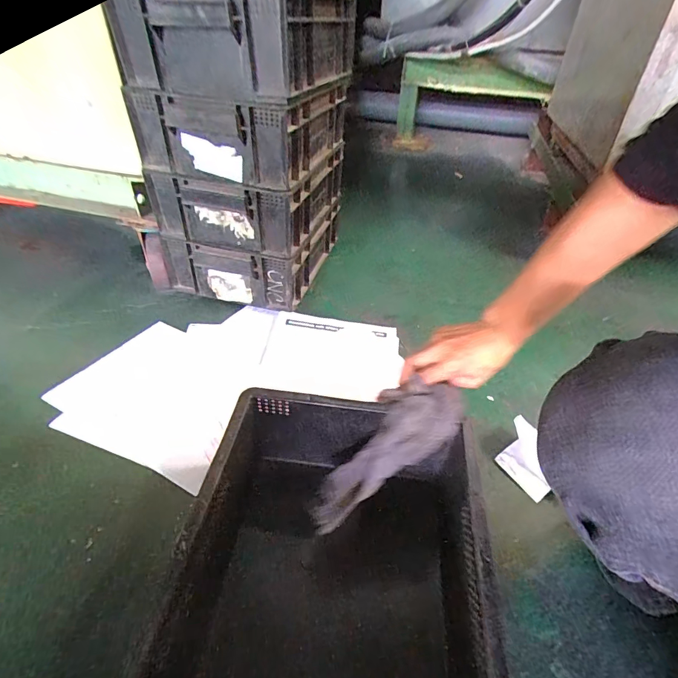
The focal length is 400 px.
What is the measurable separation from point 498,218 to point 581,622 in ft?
4.506

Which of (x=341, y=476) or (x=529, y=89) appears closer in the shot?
(x=341, y=476)

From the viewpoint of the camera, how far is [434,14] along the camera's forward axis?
1.620 metres

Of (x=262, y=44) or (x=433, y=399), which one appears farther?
(x=262, y=44)

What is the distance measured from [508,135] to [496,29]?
506 millimetres

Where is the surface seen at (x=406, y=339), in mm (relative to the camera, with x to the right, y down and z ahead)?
(120, 2, 710)

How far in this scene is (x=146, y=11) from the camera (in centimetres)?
48.1

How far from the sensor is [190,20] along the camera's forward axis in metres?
0.483

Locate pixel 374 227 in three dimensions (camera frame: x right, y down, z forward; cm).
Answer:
(10.2, -31.0, 112.5)

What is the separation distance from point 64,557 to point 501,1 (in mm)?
2222

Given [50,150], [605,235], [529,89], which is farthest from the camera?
[529,89]

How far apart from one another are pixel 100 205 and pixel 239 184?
1.066 ft

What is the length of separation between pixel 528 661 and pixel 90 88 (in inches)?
34.91

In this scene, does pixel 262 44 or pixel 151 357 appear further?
pixel 151 357

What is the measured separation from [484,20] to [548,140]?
1.996ft

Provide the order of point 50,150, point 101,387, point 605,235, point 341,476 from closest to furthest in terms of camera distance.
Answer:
point 605,235, point 341,476, point 101,387, point 50,150

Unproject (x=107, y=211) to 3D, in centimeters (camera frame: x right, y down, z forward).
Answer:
(-41.9, -23.1, 74.7)

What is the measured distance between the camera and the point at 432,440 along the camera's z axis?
15.45 inches

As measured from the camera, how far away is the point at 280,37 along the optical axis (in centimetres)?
52.9

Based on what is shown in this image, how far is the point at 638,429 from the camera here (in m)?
0.170

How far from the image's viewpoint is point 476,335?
424 millimetres

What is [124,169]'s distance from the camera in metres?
0.658

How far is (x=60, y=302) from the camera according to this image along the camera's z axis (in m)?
0.755
